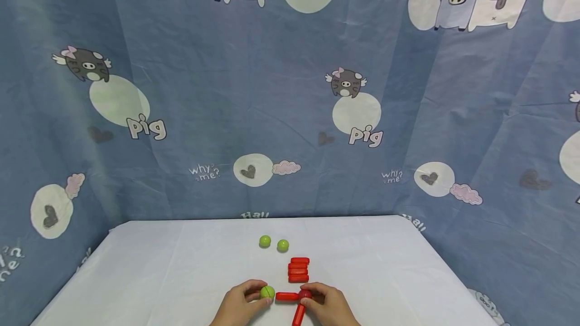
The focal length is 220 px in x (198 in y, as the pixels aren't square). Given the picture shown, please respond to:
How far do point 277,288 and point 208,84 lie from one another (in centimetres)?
58.0

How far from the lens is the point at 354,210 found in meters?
0.836

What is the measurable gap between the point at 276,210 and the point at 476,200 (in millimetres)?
601

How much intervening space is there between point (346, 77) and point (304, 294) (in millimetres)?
599

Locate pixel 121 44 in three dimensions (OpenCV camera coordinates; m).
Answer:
(-0.384, -0.287, 0.479)

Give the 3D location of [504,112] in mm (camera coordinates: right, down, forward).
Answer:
(493, -132, 521)

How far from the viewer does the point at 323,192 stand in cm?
78.6

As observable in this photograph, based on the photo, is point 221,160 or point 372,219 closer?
point 221,160

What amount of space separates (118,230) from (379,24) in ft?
3.100

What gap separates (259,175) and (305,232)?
0.851 feet

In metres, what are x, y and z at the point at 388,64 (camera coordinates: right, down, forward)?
(0.225, -0.271, 0.542)

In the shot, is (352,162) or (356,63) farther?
(352,162)

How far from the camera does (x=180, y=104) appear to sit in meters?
0.564

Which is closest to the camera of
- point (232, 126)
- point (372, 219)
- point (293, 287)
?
point (293, 287)

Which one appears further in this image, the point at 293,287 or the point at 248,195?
the point at 248,195

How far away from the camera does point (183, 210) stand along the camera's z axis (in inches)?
28.57

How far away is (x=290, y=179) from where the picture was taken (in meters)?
0.738

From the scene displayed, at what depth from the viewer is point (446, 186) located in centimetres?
67.9

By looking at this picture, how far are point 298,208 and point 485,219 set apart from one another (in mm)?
538

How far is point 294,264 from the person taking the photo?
59.9 cm

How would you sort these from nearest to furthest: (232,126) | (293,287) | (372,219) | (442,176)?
(293,287)
(232,126)
(442,176)
(372,219)

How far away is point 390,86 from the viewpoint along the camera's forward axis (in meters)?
0.583

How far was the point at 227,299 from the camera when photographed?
18.09 inches
